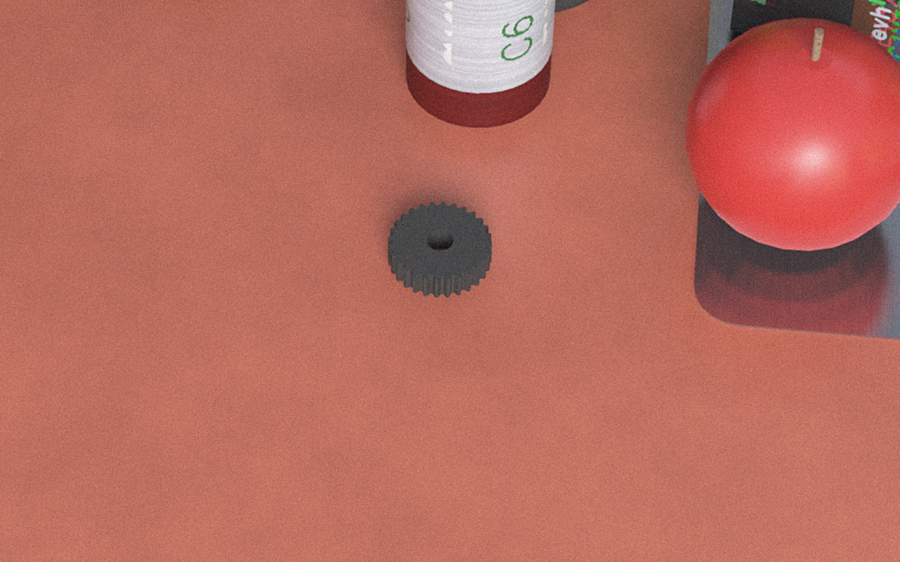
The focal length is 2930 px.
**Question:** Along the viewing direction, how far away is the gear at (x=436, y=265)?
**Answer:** Roughly 82.1 cm.

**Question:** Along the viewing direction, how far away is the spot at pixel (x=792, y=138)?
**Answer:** Roughly 79.2 cm.

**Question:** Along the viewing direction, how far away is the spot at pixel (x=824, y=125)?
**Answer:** Roughly 79.1 cm.

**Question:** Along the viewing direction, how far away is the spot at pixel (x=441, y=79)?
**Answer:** Roughly 85.4 cm.

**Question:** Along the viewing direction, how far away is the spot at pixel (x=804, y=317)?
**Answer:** Roughly 82.0 cm.

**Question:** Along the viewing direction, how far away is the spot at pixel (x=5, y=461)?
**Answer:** Roughly 78.4 cm.

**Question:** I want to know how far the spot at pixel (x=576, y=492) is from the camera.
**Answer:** Roughly 78.0 cm.

